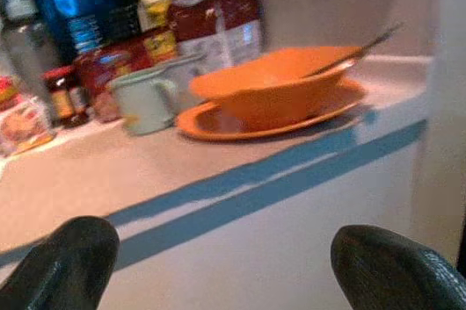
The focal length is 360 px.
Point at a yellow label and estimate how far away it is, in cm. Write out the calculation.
Pixel: (61, 99)
Endpoints: (58, 90), (67, 117)
Apparent size = √((67 − 58)² + (117 − 90)²) = 28 px
True size ≈ 4.9 cm
Depth = focal length × true size ÷ apparent size = 360 × 4.9 ÷ 28 = 63.0 cm
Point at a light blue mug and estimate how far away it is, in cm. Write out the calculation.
Pixel: (147, 97)
Endpoints: (120, 110), (177, 90)
Apparent size = √((177 − 120)² + (110 − 90)²) = 60 px
True size ≈ 8.7 cm
Depth = focal length × true size ÷ apparent size = 360 × 8.7 ÷ 60 = 52.2 cm
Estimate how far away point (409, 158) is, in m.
0.44
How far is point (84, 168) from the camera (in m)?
0.47
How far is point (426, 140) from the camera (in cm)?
43.6
